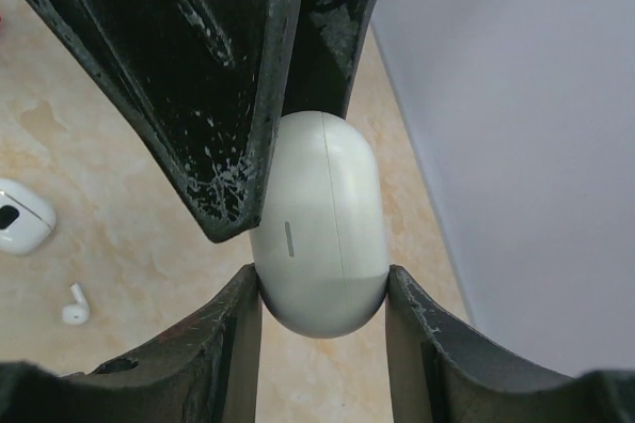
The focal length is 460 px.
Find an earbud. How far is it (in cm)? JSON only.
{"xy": [77, 311], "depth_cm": 33.7}
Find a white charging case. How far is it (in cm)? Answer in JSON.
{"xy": [318, 236], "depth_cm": 12.5}
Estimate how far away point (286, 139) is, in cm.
12.6
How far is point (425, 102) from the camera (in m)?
0.681
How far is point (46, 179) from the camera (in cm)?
36.1
